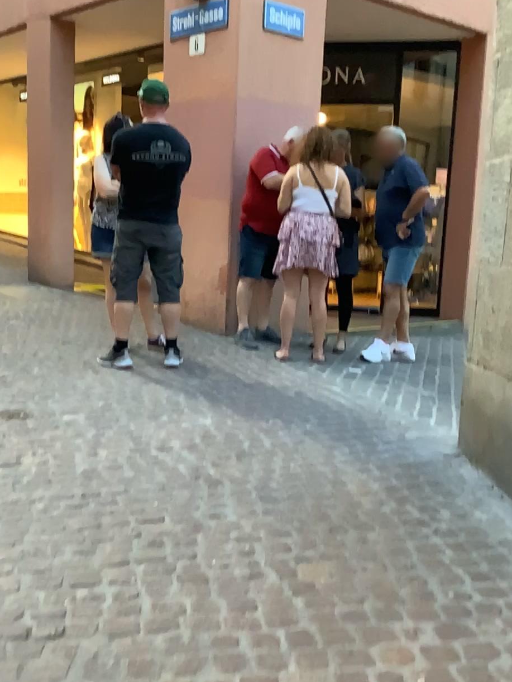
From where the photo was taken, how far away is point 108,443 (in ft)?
13.3

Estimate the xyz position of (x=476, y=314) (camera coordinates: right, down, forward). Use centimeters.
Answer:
(97, -12, 393)

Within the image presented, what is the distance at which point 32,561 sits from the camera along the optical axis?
9.14ft

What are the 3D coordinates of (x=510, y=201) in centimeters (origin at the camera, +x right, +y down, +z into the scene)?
(103, -56, 365)

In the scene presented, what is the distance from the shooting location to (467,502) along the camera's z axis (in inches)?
140

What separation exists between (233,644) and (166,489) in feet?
4.02

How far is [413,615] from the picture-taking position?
2551 millimetres

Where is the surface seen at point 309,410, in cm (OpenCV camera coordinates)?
(28, 38, 482)

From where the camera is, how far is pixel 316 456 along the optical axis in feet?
13.3

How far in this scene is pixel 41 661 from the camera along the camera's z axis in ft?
7.20

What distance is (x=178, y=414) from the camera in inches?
181

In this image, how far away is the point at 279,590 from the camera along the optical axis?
8.78 ft

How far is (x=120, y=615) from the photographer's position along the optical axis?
8.07 ft
